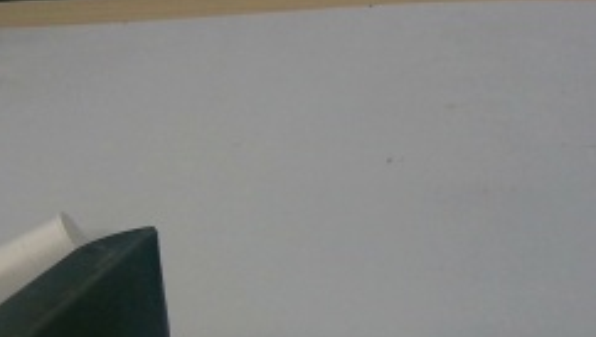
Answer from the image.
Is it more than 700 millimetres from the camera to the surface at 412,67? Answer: no
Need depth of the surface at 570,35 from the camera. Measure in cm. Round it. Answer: 32 centimetres from the camera.
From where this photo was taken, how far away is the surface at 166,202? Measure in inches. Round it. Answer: It's about 11 inches away.
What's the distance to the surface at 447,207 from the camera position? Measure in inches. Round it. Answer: Looks like 9 inches.
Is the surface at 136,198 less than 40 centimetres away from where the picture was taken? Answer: yes
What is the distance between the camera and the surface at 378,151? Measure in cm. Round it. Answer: 28 centimetres.
